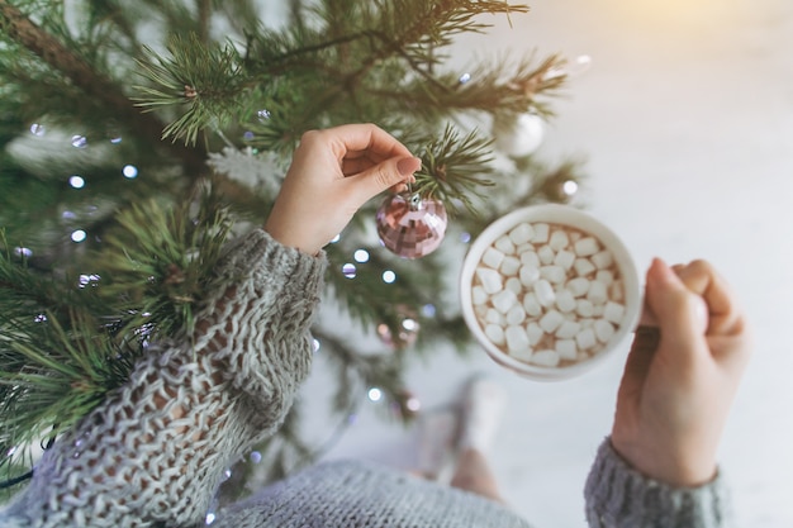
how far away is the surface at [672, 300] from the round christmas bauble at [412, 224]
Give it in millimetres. 169 mm
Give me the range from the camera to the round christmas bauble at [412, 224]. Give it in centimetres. 52 cm
